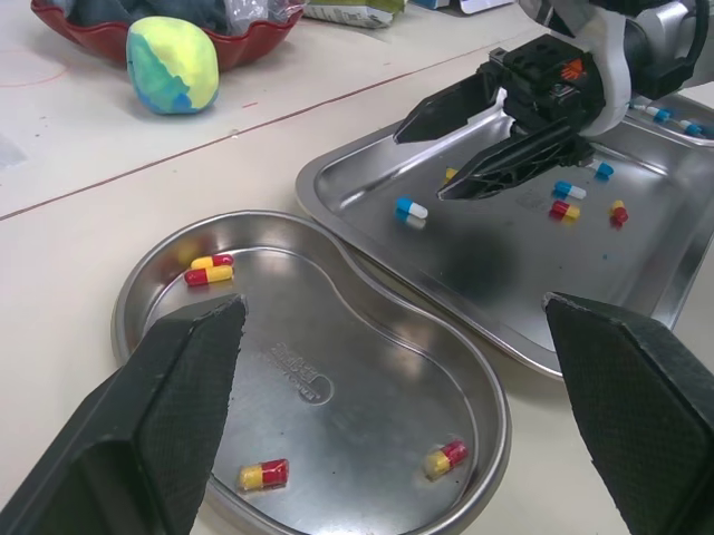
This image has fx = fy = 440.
The estimated depth of the spot at pixel (134, 113) from the camera is thirty-four centimetres.
From the lens, the spot at pixel (461, 181) is about twenty-three centimetres away.
The range offset of the spot at pixel (495, 89) beyond the spot at pixel (358, 265) is six centimetres.
The range from the camera to the spot at pixel (645, 46) is twenty-three centimetres.
In camera coordinates, the spot at pixel (65, 396) has a depth of sixteen centimetres.
Relative to the camera, the spot at pixel (124, 326) sits at a depth of seventeen centimetres.
The real-world distance between the spot at pixel (134, 113) and the spot at pixel (495, 89) is approximately twenty-seven centimetres.
